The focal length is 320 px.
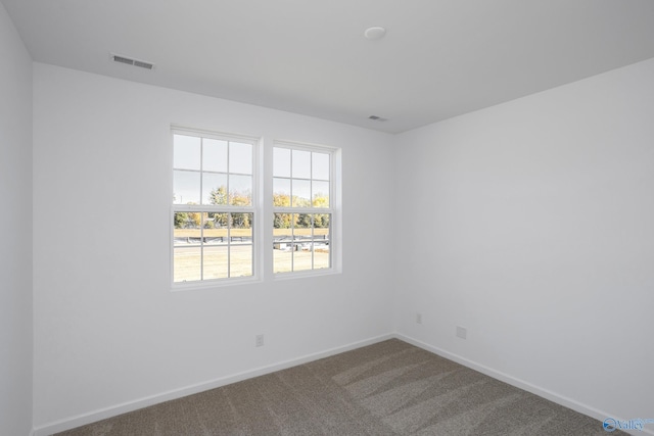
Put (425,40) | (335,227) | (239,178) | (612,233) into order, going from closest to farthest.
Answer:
(425,40) < (612,233) < (239,178) < (335,227)

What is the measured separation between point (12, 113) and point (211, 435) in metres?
2.38

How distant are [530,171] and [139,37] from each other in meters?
3.21

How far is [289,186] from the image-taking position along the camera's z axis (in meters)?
3.57

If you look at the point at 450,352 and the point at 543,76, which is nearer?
the point at 543,76

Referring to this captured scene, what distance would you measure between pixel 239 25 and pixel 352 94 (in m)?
1.27

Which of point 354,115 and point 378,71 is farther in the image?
point 354,115

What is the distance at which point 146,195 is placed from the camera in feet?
8.74

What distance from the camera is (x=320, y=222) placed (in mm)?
3797

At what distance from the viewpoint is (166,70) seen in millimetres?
2434

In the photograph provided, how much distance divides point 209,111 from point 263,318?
203 centimetres

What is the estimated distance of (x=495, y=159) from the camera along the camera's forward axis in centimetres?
320

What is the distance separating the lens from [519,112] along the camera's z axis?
298cm

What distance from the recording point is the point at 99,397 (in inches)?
96.6

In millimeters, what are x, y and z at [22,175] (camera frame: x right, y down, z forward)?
(-1920, -271, 2041)

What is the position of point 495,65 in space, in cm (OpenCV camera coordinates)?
(122, -111, 235)

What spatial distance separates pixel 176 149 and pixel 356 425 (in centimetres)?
274

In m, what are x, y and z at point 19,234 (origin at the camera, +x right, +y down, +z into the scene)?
(-1.87, 0.10, 1.97)

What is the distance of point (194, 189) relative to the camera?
300 cm

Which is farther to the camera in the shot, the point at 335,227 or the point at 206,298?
the point at 335,227

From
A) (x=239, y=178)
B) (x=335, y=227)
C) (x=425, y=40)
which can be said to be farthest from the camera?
(x=335, y=227)

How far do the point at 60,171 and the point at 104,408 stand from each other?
1.82m

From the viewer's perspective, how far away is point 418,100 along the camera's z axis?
305 centimetres
